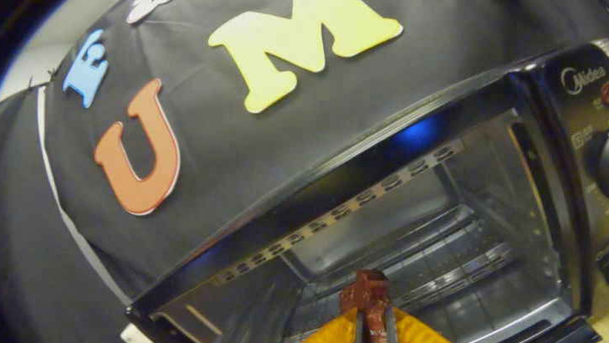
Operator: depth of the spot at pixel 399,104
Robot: Approximately 44.5 centimeters.
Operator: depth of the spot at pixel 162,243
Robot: Approximately 56.2 centimeters.
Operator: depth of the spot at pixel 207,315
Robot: Approximately 19.2 centimeters.
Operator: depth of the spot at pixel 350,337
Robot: Approximately 9.5 centimeters.
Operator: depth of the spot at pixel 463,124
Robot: Approximately 8.2 centimeters.
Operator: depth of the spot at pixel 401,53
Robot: Approximately 43.8 centimeters.
